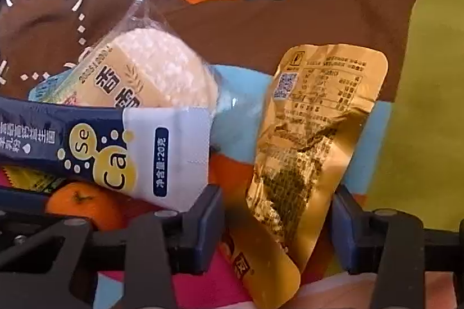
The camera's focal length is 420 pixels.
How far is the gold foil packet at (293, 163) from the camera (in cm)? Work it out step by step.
Physical size: about 9.4 cm
Edge pixels: (244, 284), (343, 44)
Size in pixels = sqrt((343 - 244)^2 + (284 - 44)^2) = 260 px
Distance = focal length * physical size / size in pixels = 420 * 9.4 / 260 = 15.2 cm
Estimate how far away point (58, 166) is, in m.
0.173
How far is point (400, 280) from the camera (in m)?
0.066
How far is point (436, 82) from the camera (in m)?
0.161
